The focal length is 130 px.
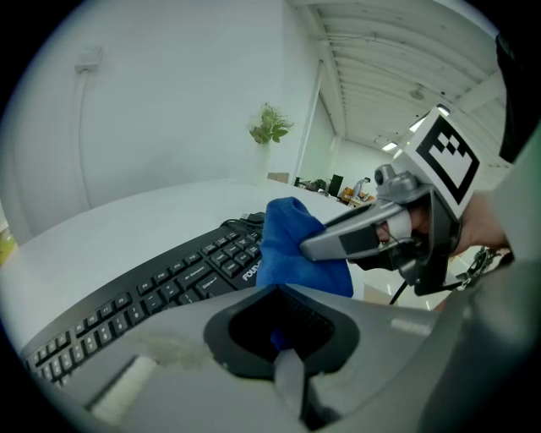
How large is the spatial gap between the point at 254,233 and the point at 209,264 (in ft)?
0.26

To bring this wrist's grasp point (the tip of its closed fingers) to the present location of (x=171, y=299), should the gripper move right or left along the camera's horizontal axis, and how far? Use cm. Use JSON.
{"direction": "left", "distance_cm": 9.6}

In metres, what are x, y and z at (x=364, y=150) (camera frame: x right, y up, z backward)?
(3.073, 2.294, -3.414)

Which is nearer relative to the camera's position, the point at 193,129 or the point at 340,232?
the point at 340,232

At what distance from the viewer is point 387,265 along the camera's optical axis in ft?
0.34

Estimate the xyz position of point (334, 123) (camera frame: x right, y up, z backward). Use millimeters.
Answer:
(1737, 2679, -2904)

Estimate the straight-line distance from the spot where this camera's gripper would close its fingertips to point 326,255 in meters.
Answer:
0.05

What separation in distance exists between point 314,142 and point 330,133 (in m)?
1.57

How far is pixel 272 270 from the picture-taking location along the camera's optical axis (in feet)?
0.35

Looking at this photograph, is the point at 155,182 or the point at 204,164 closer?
the point at 155,182

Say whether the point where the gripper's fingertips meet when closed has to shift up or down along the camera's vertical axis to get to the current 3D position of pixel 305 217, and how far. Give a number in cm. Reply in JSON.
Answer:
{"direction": "up", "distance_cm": 5.4}

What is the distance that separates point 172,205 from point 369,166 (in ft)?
16.26

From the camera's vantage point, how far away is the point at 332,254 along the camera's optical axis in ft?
0.35

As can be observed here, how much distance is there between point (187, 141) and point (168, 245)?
0.55 m

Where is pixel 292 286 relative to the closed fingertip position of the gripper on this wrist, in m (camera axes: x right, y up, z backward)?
(0.009, -0.005, 0.009)

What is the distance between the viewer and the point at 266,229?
13.3 centimetres

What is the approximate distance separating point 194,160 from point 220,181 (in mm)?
196

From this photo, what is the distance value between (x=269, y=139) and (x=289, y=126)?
0.09m

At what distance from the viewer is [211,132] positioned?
21.51 inches

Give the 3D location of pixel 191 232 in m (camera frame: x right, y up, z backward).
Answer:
(-0.142, -0.025, -0.201)

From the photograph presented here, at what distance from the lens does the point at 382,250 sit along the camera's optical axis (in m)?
0.08

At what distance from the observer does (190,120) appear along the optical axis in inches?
17.02

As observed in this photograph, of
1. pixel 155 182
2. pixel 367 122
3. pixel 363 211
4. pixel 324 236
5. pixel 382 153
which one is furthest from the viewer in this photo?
pixel 382 153

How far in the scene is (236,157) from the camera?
0.76 m

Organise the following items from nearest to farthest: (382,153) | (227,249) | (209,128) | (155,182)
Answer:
(227,249) → (155,182) → (209,128) → (382,153)

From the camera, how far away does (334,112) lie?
7.486 feet

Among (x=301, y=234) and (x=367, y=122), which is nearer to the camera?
(x=301, y=234)
